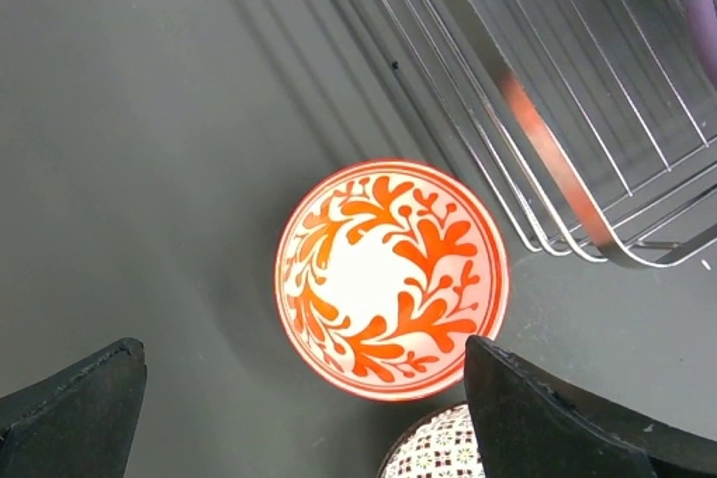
Prompt: Lateral shift needed to align the end effector with the rack seen at (602, 160) in mm? Use signs: + is right.
Response: +185

Prompt: Looking down the gripper's axis, how far ahead of the tips is the rack seen at (602, 160) in mm?
Response: 194

Prompt: What is the forward (approach-axis) distance from the jaw tips to the red-orange floral bowl seen at (392, 272) in mm?
Response: 121

Prompt: Left/right offset of the red-orange floral bowl seen at (392, 272) with respect to the end effector in mm? Use signs: + is right.
Response: +51

